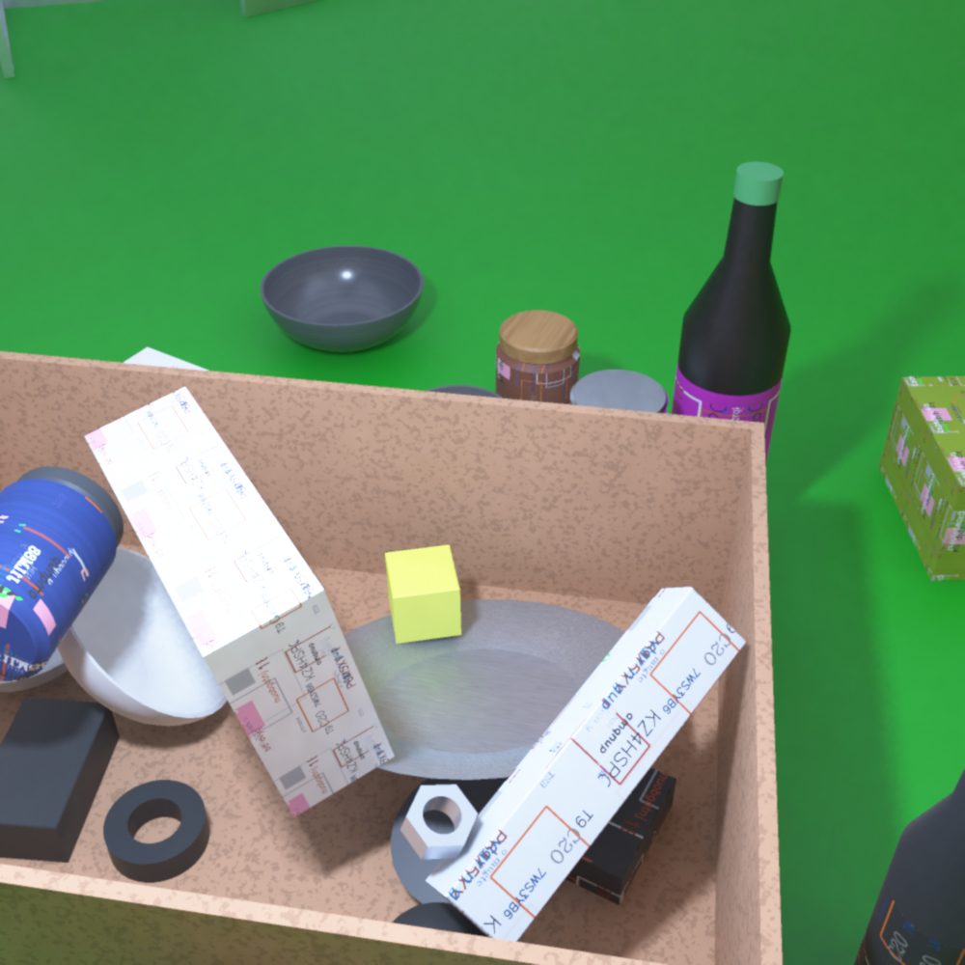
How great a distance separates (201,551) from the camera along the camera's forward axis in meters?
0.601

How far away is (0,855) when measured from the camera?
0.720 meters

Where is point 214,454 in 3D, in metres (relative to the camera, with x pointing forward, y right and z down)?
(0.653, -0.146, -0.015)

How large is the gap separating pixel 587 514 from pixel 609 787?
0.269 m

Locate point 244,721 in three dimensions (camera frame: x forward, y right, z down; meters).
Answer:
(0.592, -0.117, 0.118)

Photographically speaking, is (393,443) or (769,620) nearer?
(769,620)

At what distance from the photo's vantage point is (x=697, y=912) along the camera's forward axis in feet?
2.277

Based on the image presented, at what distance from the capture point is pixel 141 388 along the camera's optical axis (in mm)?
843

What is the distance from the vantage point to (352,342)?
112.3 cm

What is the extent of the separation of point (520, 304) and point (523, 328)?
29.2 centimetres

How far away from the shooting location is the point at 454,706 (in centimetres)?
75.4

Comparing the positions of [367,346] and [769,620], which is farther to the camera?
[367,346]

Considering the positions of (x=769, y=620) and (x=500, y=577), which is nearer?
(x=769, y=620)

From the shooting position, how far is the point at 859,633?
2.865ft

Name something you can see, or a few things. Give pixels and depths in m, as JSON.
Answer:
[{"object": "box", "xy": [587, 763], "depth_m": 0.613}]

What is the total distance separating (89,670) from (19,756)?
2.89 inches

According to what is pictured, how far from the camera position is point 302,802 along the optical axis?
0.651 metres

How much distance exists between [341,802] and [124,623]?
0.674ft
